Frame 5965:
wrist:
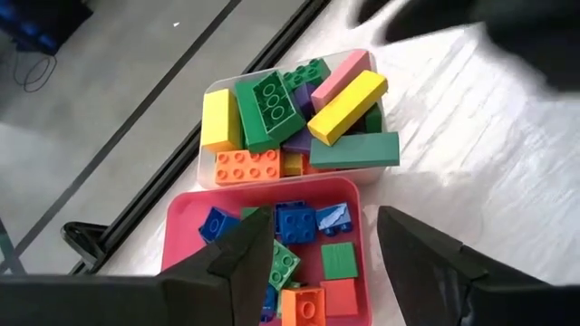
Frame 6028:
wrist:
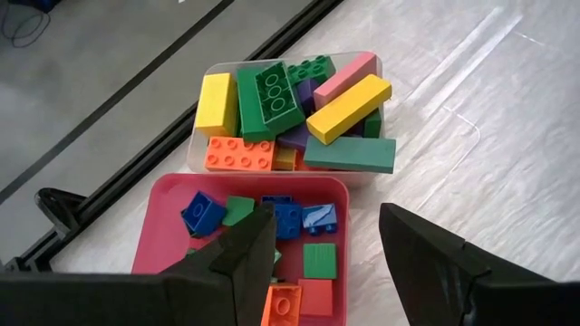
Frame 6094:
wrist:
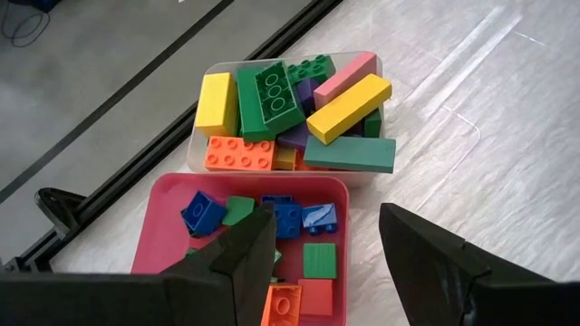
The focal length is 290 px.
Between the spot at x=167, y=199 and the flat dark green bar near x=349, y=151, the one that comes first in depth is the flat dark green bar near x=349, y=151.
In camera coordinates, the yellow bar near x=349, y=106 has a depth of 24.5 cm.
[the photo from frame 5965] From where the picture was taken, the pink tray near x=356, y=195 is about 24.9 cm away.
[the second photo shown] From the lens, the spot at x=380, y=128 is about 26.0 cm away.
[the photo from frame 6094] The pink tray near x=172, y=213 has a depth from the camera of 29.7 cm.
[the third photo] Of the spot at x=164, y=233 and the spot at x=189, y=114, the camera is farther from the spot at x=189, y=114.
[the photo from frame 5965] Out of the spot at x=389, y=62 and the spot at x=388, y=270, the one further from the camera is the spot at x=389, y=62.
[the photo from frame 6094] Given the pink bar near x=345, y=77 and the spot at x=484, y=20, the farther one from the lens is the spot at x=484, y=20.
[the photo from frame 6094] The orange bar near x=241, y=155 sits 27.4 cm from the camera.
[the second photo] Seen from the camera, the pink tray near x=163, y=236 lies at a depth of 28.4 cm.
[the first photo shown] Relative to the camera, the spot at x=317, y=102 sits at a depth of 25.9 cm.
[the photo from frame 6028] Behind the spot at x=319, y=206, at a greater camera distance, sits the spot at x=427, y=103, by 5.4 cm.
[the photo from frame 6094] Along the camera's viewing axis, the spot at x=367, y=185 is 30.4 cm out.
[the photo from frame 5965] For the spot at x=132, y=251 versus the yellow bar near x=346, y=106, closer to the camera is the yellow bar near x=346, y=106.
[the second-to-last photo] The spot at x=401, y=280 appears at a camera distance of 8.6 cm.
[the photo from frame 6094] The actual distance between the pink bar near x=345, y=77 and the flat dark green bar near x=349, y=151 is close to 7.0 cm.
